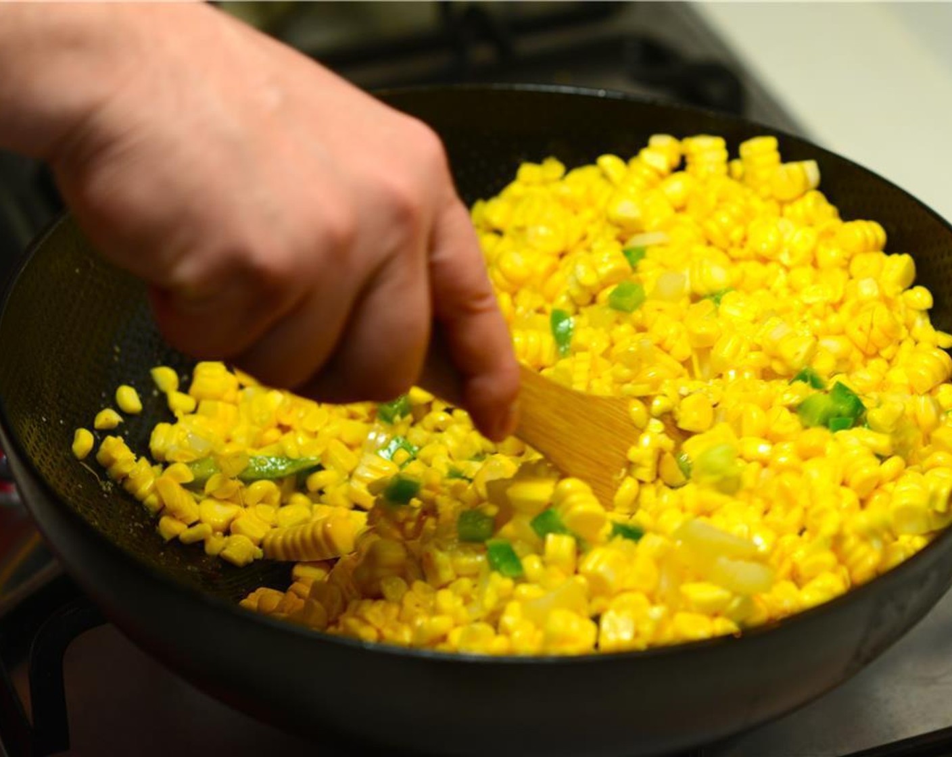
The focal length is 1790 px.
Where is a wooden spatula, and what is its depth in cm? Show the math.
Pixel: (559, 425)
Endpoints: (427, 360), (627, 459)
Size in pixels = sqrt((627 - 427)^2 + (459 - 360)^2) = 223 px
Physical size: about 8.5 cm
Distance = focal length * physical size / size in pixels = 1790 * 8.5 / 223 = 68.2 cm
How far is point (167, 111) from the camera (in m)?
0.529
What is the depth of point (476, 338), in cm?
60.7
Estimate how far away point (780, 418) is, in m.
0.716
